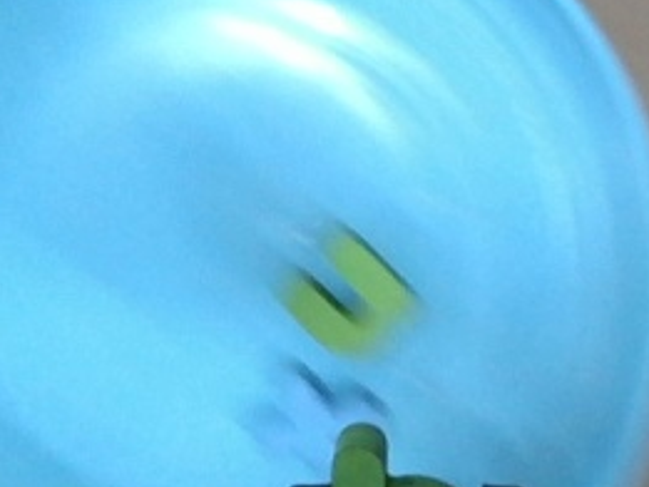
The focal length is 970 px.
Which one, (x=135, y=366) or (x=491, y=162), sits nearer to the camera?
(x=491, y=162)

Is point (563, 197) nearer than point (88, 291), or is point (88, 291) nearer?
point (563, 197)

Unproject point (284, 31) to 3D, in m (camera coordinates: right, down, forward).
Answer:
(-0.008, -0.047, 0.214)

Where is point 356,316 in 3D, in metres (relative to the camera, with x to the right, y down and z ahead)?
(0.008, 0.017, 0.224)

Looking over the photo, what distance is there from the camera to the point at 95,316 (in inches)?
9.13

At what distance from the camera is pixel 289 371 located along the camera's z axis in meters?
0.230

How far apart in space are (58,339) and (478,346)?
0.097m

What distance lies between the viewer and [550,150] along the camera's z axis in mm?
206

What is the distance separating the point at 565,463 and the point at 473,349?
0.111 ft

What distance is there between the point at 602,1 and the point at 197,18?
0.296ft

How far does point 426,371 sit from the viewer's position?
0.226m

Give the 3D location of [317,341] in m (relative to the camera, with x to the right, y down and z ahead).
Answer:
(-0.001, 0.022, 0.223)

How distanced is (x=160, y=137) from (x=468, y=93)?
6.9 cm

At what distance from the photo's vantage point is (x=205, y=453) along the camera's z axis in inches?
9.29

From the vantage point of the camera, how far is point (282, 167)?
8.64 inches

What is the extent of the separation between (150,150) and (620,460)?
12.6 centimetres

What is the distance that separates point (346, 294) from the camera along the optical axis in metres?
0.224

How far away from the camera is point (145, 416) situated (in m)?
0.236

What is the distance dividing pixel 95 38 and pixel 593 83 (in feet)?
0.356

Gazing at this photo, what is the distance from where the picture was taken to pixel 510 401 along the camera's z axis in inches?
8.76
